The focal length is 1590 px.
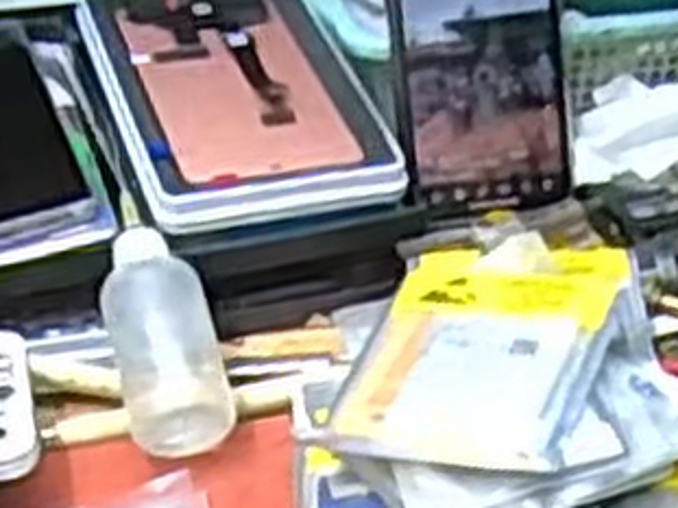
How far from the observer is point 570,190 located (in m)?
0.681

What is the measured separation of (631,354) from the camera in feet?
1.774

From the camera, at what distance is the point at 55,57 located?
699 mm

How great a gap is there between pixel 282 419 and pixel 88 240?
0.327 ft

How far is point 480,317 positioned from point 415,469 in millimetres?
75

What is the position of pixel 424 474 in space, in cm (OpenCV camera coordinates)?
(2.6, 6.7, 48.5)

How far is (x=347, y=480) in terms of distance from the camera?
519 mm

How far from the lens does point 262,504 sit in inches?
21.17

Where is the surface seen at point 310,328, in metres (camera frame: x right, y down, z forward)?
(-0.011, 0.029, 0.623)

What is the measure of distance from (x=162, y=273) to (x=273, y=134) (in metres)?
0.086

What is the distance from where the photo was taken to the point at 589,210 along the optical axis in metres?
0.668

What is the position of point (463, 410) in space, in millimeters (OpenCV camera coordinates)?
(39, 50, 502)

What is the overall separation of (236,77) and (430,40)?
8.1 cm

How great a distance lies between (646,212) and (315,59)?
155mm

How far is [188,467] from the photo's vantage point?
1.792 feet

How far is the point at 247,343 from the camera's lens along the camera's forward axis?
623 mm

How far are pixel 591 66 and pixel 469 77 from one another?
0.209 feet

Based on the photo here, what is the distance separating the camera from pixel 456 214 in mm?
681
